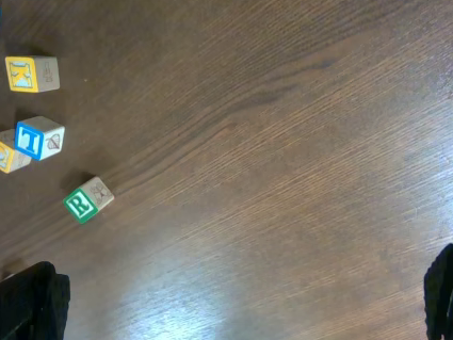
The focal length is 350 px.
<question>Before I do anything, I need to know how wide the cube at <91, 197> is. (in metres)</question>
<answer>Maybe 0.03 metres.</answer>
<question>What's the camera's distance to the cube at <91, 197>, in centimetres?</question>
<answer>Roughly 34 centimetres.</answer>
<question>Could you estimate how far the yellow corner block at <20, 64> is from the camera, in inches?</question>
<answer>Looks like 12 inches.</answer>
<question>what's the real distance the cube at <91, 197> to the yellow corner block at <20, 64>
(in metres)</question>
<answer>Looks like 0.14 metres.</answer>
